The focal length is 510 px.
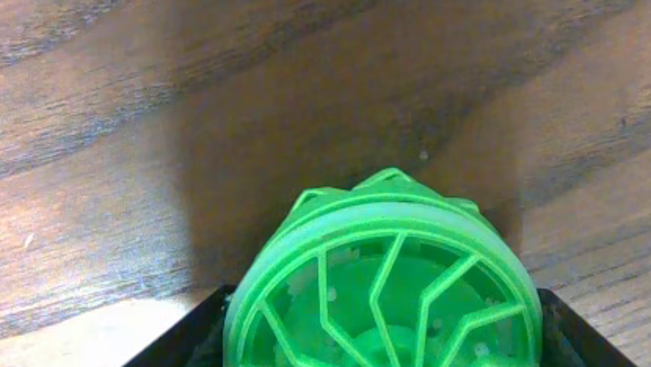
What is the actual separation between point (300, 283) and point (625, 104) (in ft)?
0.229

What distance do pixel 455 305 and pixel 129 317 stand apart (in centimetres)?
6.8

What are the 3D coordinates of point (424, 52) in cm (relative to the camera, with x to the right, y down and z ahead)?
(1.8, -2.4, 9.1)

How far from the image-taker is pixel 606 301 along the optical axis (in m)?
0.105

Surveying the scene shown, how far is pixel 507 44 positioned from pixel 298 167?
0.046m

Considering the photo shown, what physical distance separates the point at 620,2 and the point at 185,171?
88 millimetres

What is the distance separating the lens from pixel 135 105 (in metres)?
0.097

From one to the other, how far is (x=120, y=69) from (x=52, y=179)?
2.5cm

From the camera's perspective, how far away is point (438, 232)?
3.03 inches

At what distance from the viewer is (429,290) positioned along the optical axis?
0.076 meters

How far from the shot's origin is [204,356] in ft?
0.248

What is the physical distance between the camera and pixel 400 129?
0.313ft

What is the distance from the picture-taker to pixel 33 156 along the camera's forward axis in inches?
3.96

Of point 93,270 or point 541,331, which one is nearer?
point 541,331

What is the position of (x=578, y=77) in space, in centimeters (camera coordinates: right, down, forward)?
(4.8, -2.0, 9.1)

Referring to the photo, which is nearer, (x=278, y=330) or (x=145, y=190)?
(x=278, y=330)

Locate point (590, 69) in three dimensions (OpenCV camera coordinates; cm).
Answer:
(5.1, -2.2, 9.1)

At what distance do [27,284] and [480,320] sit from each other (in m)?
0.088

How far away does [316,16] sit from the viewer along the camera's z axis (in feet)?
0.296

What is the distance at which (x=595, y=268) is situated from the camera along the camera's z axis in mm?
103

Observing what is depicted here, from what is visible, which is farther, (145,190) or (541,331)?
(145,190)
